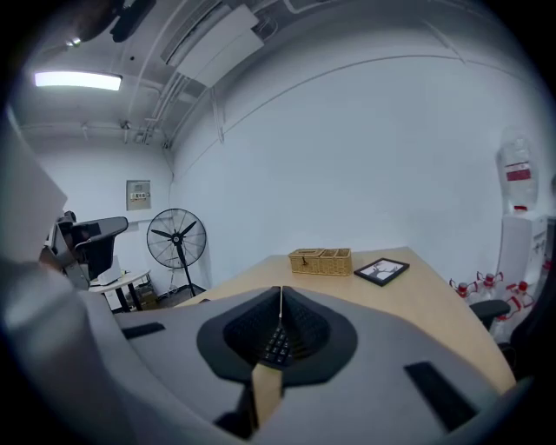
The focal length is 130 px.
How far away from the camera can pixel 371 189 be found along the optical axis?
674 millimetres

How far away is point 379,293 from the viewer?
0.329 m

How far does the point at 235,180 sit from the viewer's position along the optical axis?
121.1cm

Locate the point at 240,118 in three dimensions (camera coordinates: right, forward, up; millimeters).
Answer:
(-414, 1114, 1076)

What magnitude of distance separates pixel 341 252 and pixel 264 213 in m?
0.684

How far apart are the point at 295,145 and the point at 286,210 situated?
0.490 metres

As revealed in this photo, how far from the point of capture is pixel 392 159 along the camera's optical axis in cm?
58.6

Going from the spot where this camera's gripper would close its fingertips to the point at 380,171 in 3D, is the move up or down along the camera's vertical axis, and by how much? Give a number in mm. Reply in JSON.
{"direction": "up", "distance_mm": 354}

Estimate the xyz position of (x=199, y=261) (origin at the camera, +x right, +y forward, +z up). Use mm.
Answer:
(-1267, 1820, -604)

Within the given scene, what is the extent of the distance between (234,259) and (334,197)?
116.6 cm

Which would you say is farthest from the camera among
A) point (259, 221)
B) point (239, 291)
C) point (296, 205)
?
point (259, 221)

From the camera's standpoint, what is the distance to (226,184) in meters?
1.289

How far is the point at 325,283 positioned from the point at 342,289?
0.082 meters

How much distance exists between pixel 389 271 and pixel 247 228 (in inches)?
42.90

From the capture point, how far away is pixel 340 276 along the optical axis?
0.503m

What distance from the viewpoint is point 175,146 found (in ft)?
6.542

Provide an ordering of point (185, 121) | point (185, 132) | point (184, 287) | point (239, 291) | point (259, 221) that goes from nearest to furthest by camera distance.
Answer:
point (239, 291), point (259, 221), point (185, 121), point (185, 132), point (184, 287)

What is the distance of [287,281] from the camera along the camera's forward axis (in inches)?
22.66

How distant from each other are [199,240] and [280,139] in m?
1.547

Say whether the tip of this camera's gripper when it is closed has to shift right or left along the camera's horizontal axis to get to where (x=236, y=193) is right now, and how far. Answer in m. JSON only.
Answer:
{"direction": "left", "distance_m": 0.416}

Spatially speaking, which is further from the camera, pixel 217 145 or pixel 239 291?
pixel 217 145

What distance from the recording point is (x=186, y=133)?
1740 millimetres

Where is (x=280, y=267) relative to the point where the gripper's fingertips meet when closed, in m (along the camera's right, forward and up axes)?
(0.007, 0.660, -0.216)

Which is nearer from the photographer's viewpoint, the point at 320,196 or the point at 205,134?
the point at 320,196

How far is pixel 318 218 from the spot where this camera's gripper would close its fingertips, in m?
0.798

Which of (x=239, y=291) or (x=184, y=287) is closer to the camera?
(x=239, y=291)

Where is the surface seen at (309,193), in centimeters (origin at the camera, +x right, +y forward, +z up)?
(20.1, 86.8, 20.0)
